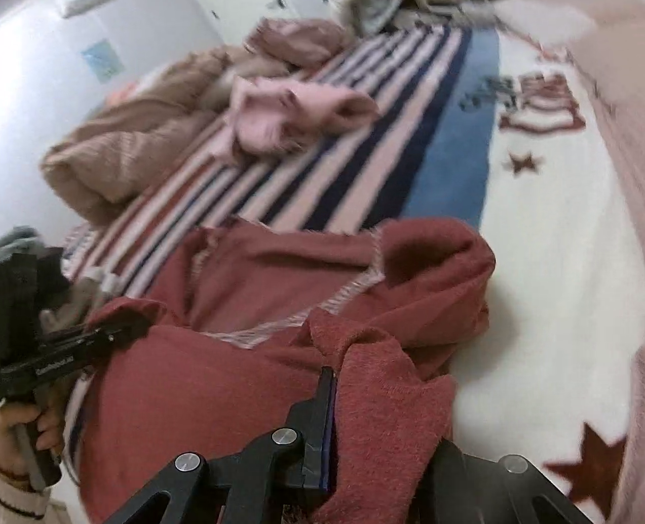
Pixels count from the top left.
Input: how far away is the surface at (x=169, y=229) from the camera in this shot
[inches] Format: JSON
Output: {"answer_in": 17.4}
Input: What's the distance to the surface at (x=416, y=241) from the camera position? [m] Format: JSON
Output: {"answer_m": 0.158}
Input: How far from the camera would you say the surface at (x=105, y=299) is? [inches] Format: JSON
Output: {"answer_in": 14.5}
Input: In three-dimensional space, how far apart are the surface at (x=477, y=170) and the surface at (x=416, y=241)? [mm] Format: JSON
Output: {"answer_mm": 140}
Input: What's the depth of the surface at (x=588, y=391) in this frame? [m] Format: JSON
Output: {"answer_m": 0.101}
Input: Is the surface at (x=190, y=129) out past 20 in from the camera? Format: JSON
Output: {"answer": true}
